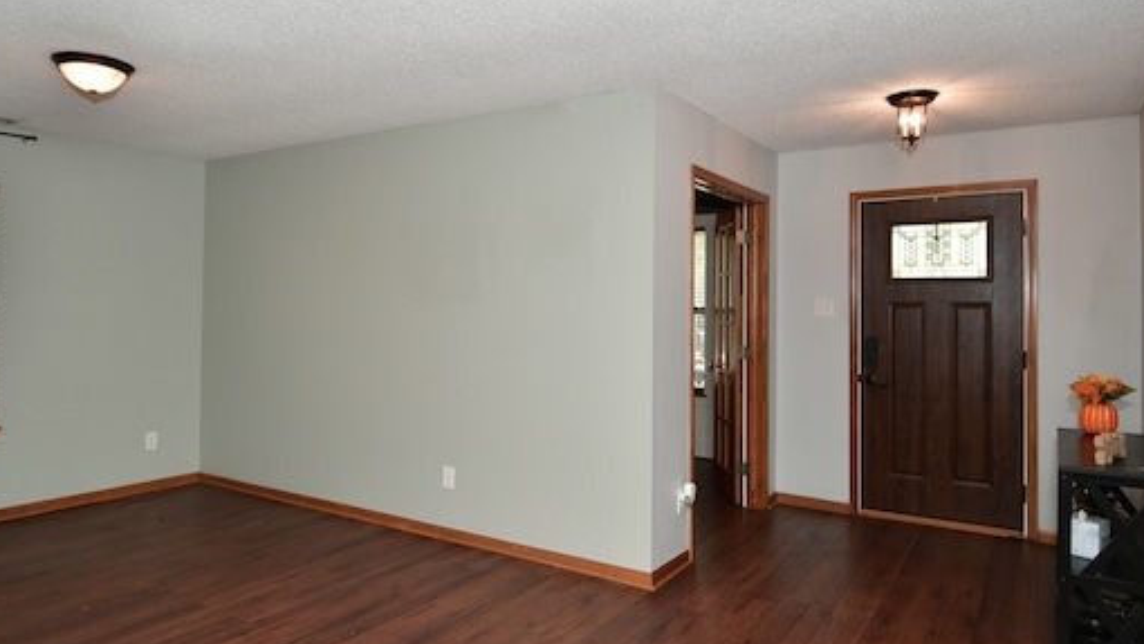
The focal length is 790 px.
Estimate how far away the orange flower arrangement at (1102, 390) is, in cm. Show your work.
Edge pixels: (1068, 386), (1135, 391)
Actual span ≈ 26.7 cm
Span in pixels = √((1135 − 1068)² + (391 − 386)²) = 67 px
Distance from the camera = focal length × actual span ÷ span in pixels = 790 × 26.7 ÷ 67 = 314.8 cm
